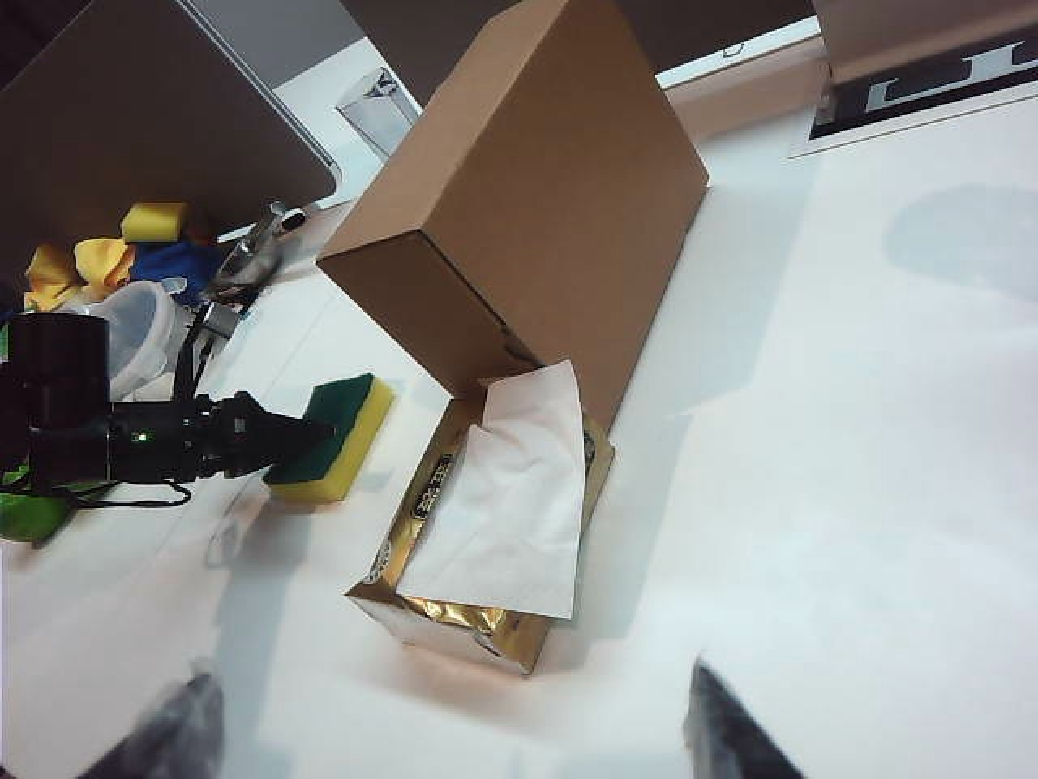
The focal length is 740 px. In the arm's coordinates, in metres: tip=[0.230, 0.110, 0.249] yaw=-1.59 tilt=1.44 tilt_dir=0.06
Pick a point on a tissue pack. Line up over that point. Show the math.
Tissue pack: at (487, 537)
Where the gripper would land: below the image
Gap right in the image ≈ -0.113 m
Gap up in the image ≈ 0.177 m
Image right, in the arm's axes = (cos(yaw), sin(yaw)) = (cos(-1.59), sin(-1.59)) = (-0.019, -1.000)
Image up, in the arm's axes = (-sin(yaw), cos(yaw)) = (1.000, -0.019)
Move = gap right · image right + gap up · image up = -0.113 · (-0.019, -1.000) + 0.177 · (1.000, -0.019) = (0.179, 0.110) m
New position = tip + move = (0.230, 0.110) + (0.179, 0.110) = (0.409, 0.220) m
Length of the move = √(0.179² + 0.110²) = 0.210 m
Lined up to begin with (within 0.02 m)? 0.210 ≥ 0.02, so no
